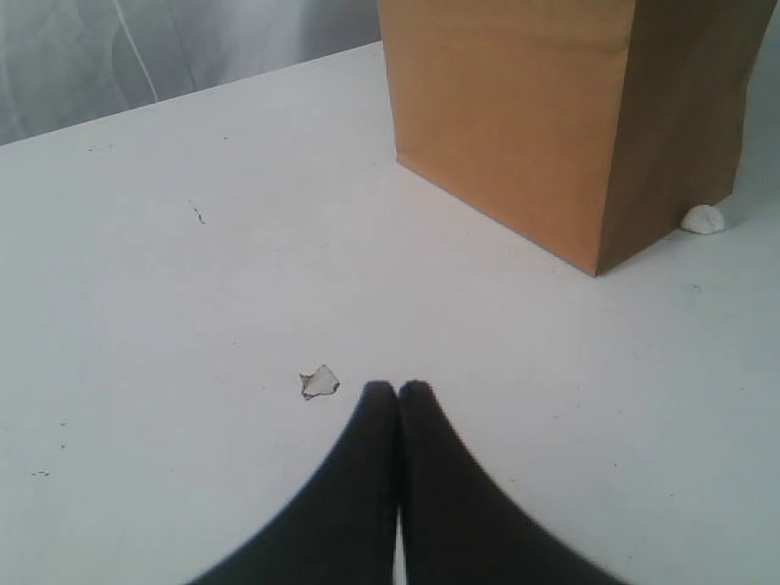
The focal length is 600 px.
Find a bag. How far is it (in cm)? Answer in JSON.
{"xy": [523, 122], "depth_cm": 34.6}
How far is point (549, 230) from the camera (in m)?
0.375
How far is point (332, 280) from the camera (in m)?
0.392
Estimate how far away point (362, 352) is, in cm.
33.7
